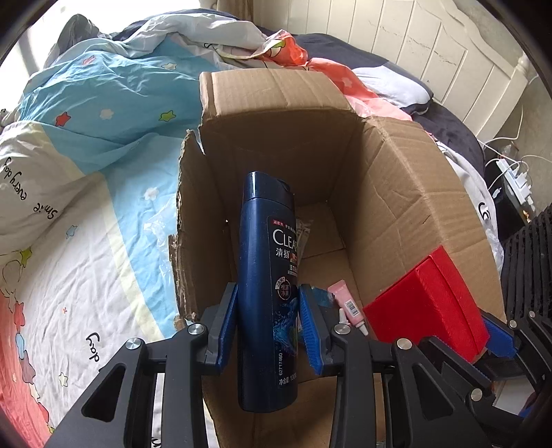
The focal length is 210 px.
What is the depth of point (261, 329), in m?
0.09
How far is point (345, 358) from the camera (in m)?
0.06
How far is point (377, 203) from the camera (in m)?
0.19
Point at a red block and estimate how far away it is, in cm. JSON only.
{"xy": [432, 301], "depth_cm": 7.9}
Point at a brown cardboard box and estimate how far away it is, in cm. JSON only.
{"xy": [382, 198], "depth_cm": 18.0}
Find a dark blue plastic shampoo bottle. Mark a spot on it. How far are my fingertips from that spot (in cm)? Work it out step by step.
Where the fingertips would meet: at (267, 291), depth: about 13.1 cm
Dark blue plastic shampoo bottle: at (267, 276), depth: about 10.3 cm
Forward = object depth - fingertip depth = 10.3 - 13.1 = -2.8 cm
Right of the fingertips: about 0.0 cm
Down from the fingertips: about -1.5 cm
Straight-line distance = sqrt(forward^2 + right^2 + down^2) = sqrt((-2.8)^2 + 0.0^2 + (-1.5)^2) = 3.2 cm
